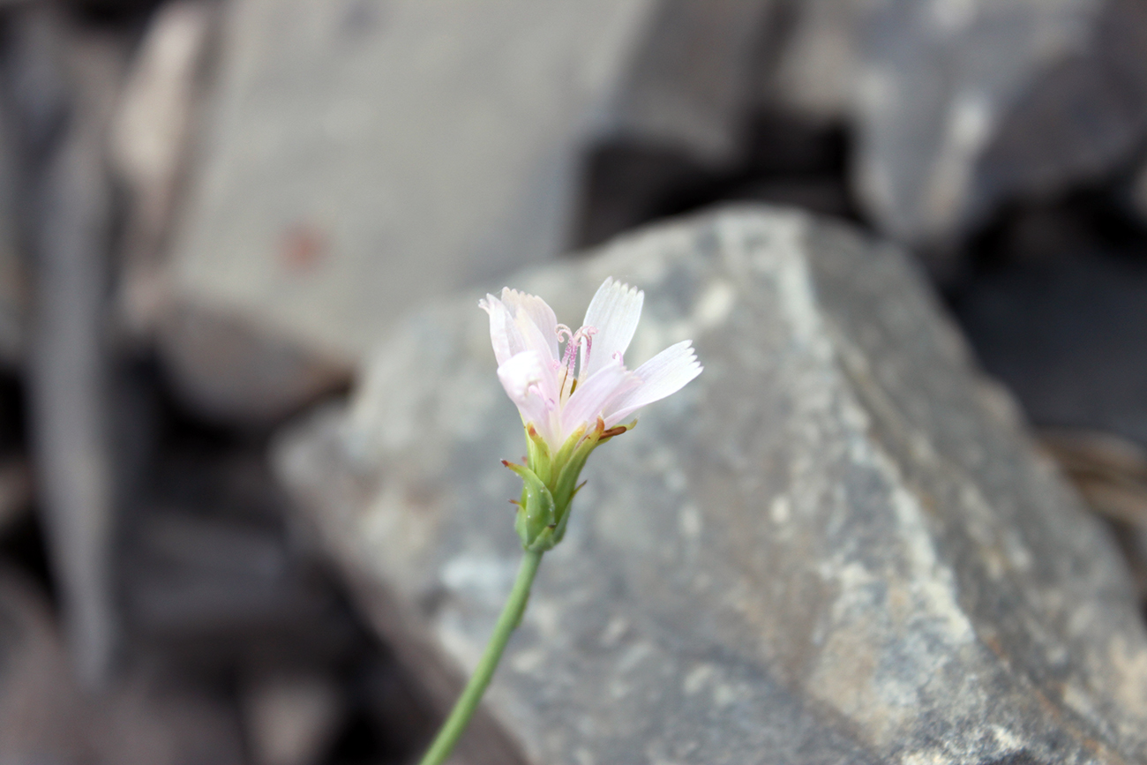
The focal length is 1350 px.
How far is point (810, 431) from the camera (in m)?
0.137
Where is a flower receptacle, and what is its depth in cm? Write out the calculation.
Location: (553, 482)
Endpoints: (522, 546), (597, 417)
Span in the image = √((597 - 522)² + (546 - 417)²) = 149 px
Actual span ≈ 1.1 cm
Distance from the camera = focal length · actual span / span in the image = 1350 · 1.1 / 149 = 10.0 cm
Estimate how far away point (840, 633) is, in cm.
12.4
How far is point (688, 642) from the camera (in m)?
0.133
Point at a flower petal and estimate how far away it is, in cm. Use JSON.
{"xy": [610, 324], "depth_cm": 10.6}
